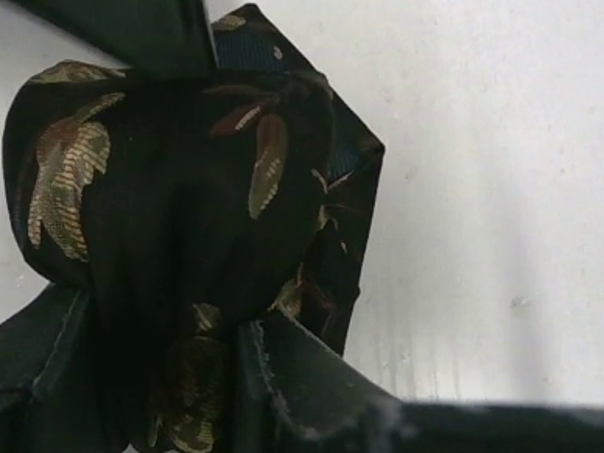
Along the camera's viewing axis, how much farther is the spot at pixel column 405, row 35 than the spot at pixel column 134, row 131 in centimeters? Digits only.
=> 8.9
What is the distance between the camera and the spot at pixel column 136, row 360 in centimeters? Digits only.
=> 11.2
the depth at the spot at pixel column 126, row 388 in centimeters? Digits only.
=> 11.4
